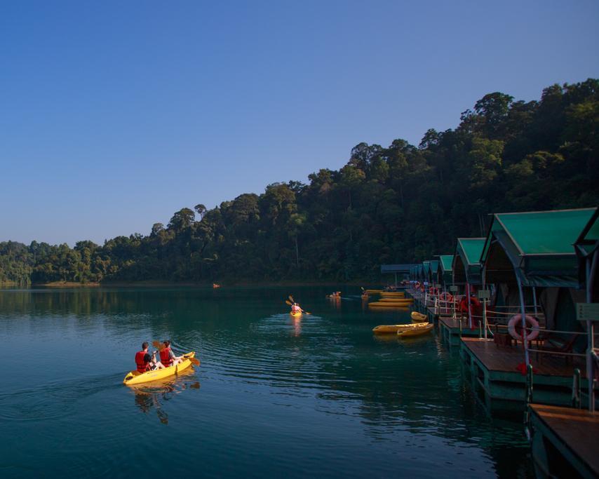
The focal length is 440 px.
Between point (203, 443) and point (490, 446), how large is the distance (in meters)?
7.84

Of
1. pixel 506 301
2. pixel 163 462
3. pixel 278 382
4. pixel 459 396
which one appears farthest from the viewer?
pixel 506 301

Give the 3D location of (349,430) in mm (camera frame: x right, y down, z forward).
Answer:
(1494, 5705, 13211)

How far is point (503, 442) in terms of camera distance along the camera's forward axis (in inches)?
469

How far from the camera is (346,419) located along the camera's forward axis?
562 inches

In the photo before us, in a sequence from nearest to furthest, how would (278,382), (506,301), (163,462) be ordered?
(163,462), (278,382), (506,301)

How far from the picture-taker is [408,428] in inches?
523

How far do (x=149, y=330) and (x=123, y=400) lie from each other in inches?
855

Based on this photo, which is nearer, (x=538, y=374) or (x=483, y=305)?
(x=538, y=374)

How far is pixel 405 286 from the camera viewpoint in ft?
262

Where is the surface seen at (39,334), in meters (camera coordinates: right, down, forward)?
(-21.85, 7.96, 37.28)

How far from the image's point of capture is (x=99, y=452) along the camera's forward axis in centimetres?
1230

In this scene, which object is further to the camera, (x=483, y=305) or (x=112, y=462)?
(x=483, y=305)

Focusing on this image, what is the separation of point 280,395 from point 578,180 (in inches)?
2366

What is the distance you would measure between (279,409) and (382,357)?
10.1 metres

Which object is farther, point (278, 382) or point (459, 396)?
point (278, 382)

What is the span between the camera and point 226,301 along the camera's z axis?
69000mm

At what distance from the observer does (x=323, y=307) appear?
5438cm

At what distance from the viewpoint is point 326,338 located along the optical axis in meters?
31.3

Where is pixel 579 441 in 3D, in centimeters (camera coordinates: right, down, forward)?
(507, 365, 802)

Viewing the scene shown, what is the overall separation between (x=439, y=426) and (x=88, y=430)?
428 inches

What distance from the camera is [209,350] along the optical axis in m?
27.8

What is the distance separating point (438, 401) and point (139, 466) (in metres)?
10.1
